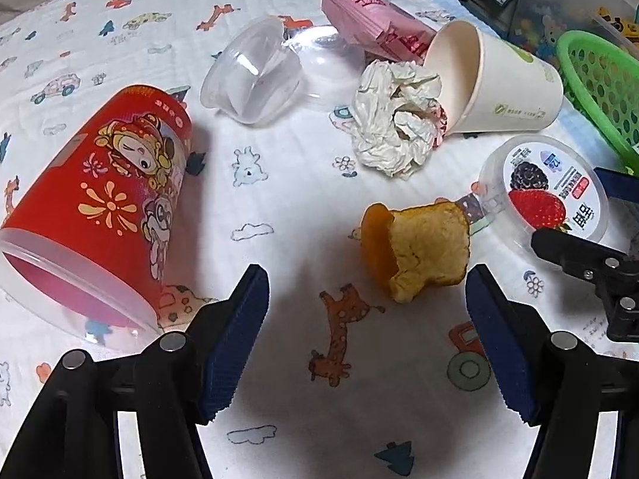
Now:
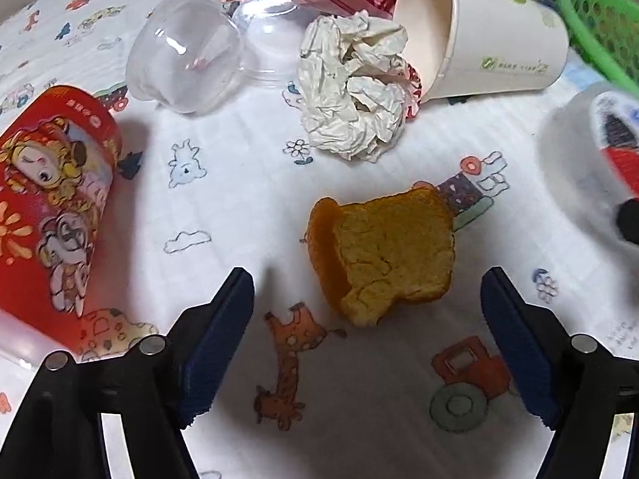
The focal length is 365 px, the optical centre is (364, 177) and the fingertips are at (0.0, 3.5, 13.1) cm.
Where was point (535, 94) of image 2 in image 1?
[532, 133]
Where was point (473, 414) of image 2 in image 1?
[480, 377]
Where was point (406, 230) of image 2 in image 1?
[432, 233]
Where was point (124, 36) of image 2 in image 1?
[175, 44]
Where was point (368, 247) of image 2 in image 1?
[403, 244]
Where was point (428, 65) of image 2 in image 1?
[449, 104]
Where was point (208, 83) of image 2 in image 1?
[271, 101]
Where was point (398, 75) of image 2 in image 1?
[432, 113]
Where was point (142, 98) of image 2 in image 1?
[207, 105]
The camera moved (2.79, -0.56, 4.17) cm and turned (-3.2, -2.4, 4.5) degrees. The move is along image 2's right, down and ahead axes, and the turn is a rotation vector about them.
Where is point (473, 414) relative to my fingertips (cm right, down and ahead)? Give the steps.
In image 1: (480, 377)
Lens distortion: too large to triangulate
Depth ≈ 11.1 cm
Right of the camera ≈ 4.1 cm
Down from the camera ≈ 8.9 cm
Offset = (right, down, depth) − fingertips = (4.1, 8.9, 11.1) − (0.0, 3.5, 13.1) = (4.1, 5.4, -2.0) cm
Between the fingers? no
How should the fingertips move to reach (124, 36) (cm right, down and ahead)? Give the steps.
In image 1: (175, 44)
Lens distortion: too large to triangulate
Depth ≈ 22.4 cm
Right of the camera ≈ -18.7 cm
Down from the camera ≈ -11.0 cm
Offset = (right, down, depth) − fingertips = (-18.7, -11.0, 22.4) − (0.0, 3.5, 13.1) = (-18.7, -14.5, 9.3) cm
Between the fingers? no
